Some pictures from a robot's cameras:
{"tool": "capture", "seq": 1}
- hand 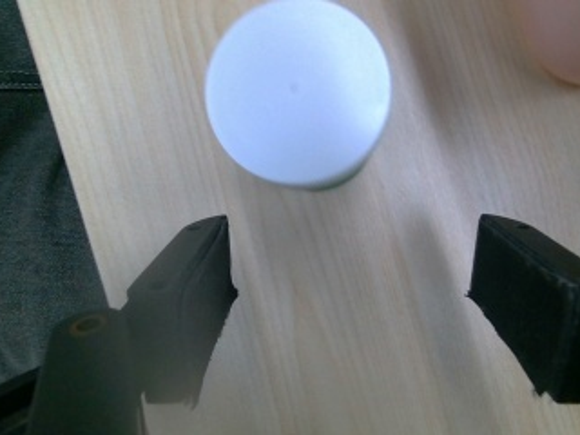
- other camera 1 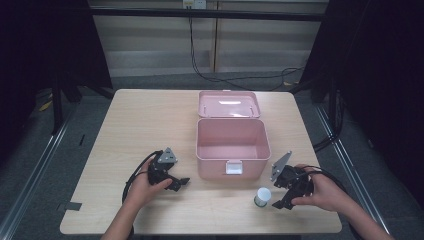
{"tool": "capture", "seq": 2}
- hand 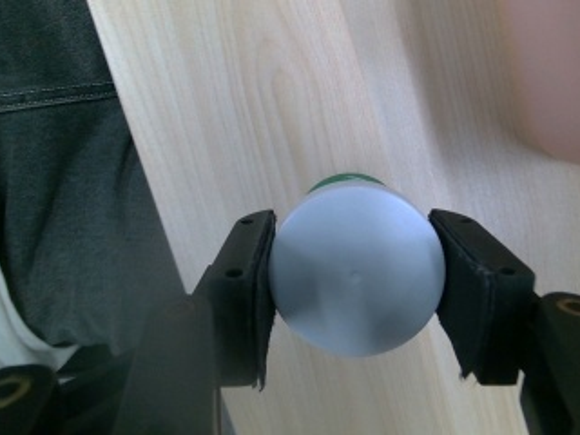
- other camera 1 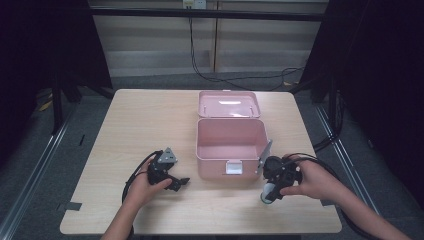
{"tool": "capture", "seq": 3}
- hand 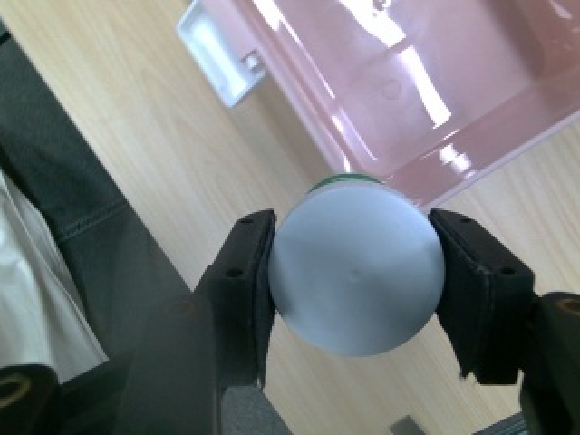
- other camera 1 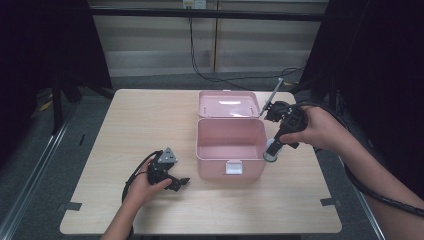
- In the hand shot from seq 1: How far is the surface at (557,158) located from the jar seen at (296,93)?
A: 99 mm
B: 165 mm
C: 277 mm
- A
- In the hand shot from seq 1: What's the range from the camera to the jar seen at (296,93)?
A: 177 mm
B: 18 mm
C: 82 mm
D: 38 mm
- C
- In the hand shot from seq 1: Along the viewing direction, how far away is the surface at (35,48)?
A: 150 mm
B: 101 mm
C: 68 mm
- A
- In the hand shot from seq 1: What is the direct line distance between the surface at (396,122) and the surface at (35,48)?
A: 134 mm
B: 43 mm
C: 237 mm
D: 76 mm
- A
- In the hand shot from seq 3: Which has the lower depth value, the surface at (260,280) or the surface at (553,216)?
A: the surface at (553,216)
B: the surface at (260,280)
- B
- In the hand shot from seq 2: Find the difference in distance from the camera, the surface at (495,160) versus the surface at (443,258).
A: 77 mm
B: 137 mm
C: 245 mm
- A
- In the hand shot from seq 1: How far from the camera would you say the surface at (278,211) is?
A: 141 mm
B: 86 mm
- A
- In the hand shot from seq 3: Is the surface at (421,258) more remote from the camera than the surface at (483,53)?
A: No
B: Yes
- A
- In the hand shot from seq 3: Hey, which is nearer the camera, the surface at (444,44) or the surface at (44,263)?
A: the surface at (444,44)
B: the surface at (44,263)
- A
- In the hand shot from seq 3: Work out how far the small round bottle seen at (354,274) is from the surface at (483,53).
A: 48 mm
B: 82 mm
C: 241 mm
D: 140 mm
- C
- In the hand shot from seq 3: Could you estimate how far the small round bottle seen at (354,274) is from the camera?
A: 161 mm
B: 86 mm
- B
